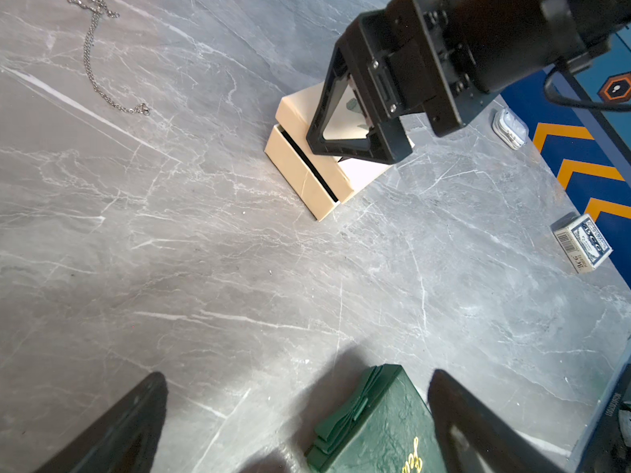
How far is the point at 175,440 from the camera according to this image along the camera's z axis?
0.16 meters

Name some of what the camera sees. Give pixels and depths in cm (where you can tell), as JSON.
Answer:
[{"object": "green case", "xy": [376, 425], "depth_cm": 17.7}, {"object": "thin silver necklace", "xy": [88, 63]}]

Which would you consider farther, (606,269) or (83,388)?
(606,269)

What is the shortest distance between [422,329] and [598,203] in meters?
0.53

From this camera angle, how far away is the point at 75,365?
5.86 inches

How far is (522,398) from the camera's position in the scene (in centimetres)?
29.1

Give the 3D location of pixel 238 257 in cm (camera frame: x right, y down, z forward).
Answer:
(-6.2, 1.6, 21.2)

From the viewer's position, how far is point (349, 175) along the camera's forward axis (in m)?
0.21

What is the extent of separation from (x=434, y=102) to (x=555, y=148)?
1.996 ft

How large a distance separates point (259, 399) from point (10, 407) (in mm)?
134

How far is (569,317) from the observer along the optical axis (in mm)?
376

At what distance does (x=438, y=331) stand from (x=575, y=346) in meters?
0.23

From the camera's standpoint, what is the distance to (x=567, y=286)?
0.40 meters

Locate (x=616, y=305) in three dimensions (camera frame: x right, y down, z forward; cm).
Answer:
(45.3, 9.8, 43.8)

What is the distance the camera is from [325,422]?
179 mm

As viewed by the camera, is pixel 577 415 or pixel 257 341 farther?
pixel 577 415

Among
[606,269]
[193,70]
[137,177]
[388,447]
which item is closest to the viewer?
[388,447]

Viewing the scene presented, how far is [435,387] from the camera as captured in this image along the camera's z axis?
97 mm
